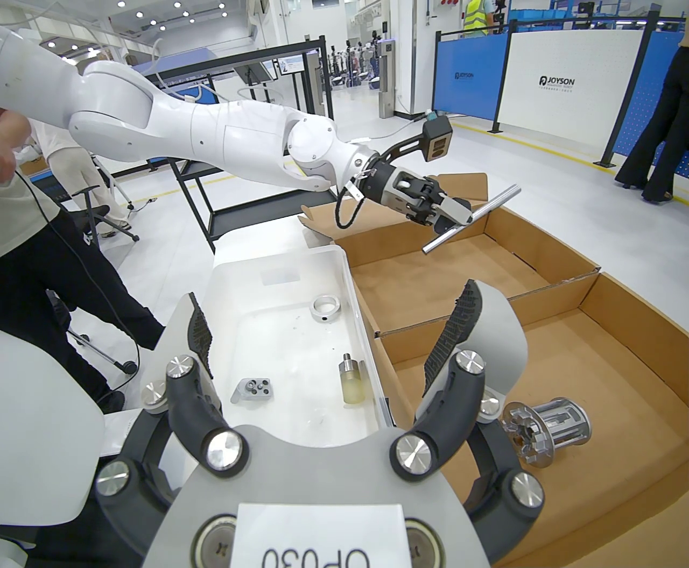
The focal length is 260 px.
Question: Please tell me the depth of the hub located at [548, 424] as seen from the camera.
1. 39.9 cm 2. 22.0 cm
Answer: 2

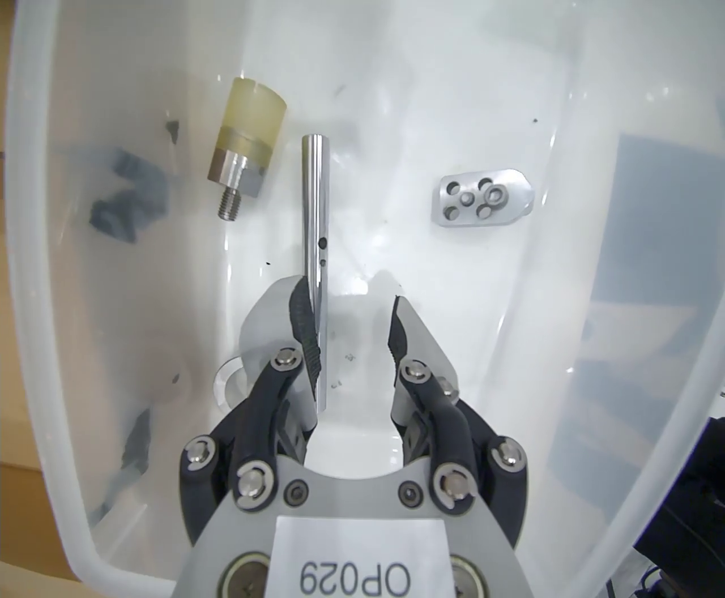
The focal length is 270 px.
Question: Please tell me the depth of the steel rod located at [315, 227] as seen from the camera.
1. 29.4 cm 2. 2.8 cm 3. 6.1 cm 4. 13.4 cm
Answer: 4

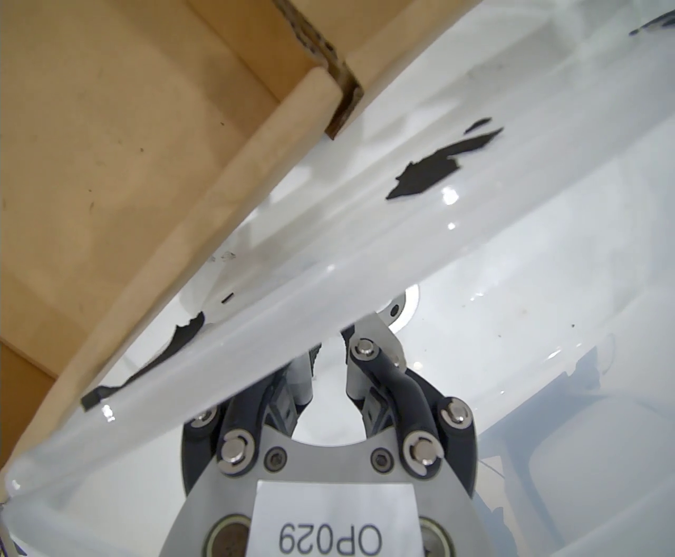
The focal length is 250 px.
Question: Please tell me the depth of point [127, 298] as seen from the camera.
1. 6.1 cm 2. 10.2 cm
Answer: 1

